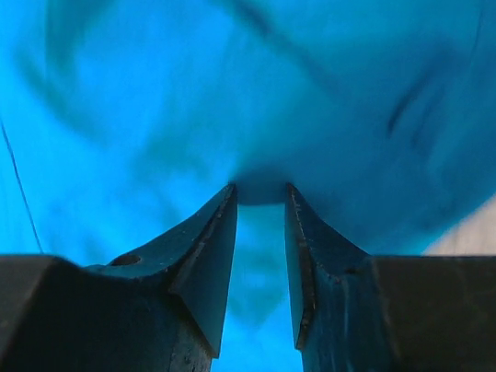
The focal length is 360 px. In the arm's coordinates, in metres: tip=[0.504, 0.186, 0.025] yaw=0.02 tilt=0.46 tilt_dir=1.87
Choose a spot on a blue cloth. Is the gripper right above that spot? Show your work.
Blue cloth: pixel (372, 68)
Spot straight below the gripper: (260, 190)
Error right in the picture ≈ 0.040 m
Error up in the picture ≈ 0.052 m
Picture right, in the arm's axes = (cos(yaw), sin(yaw)) = (cos(0.02), sin(0.02)) = (1.000, 0.020)
Picture up, in the arm's axes = (-sin(yaw), cos(yaw)) = (-0.020, 1.000)
Move = error right × picture right + error up × picture up = 0.040 × (1.000, 0.020) + 0.052 × (-0.020, 1.000) = (0.039, 0.053) m
Target = tip + move = (0.504, 0.186) + (0.039, 0.053) = (0.543, 0.239) m
Length of the move = √(0.039² + 0.053²) = 0.066 m
Lined up (within 0.02 m)? 0.066 ≥ 0.02, so no
